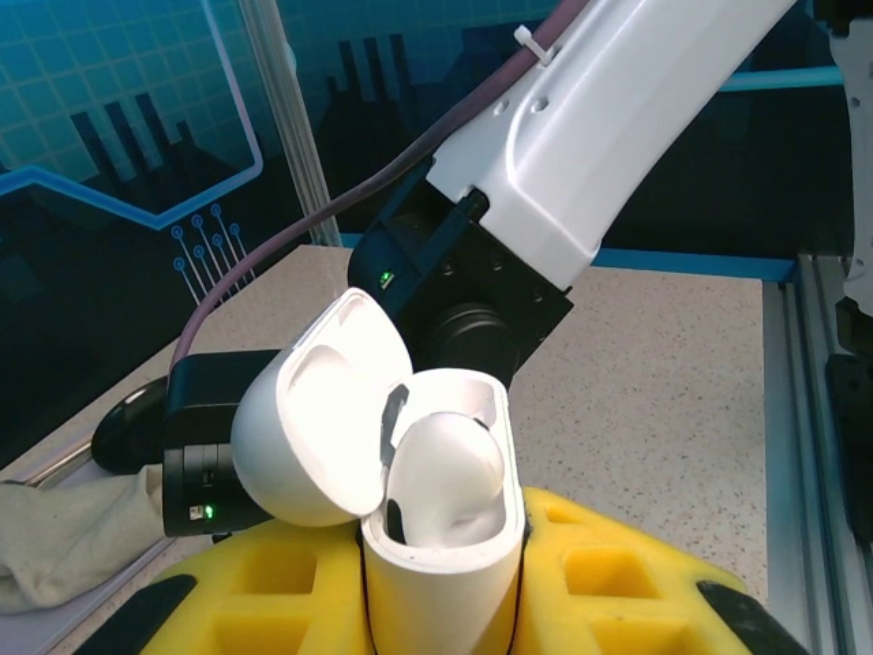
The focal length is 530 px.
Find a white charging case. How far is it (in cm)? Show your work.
Position in the image: (444, 553)
Opposite edges: (296, 344), (506, 597)
Apparent size = √((506 - 296)² + (597 - 344)²) = 329 px
Physical size ≈ 4.4 cm
Distance from the camera = focal length × physical size / apparent size = 530 × 4.4 / 329 = 7.1 cm
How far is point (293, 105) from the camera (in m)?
0.830
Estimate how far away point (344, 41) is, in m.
0.754
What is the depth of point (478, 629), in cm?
7.0
